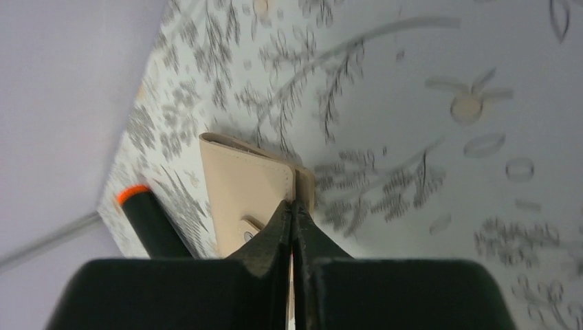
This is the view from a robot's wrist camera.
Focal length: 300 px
**I'm checking: point (x=430, y=123) further than 4.7 centimetres from the camera?**
yes

**I'm checking: point (x=406, y=205) further than 30 centimetres from the camera?**
no

**I'm checking: point (x=474, y=72) further than 20 centimetres from the camera?**
no

**I'm checking: point (x=359, y=34) further than 5 centimetres from the camera?**
yes

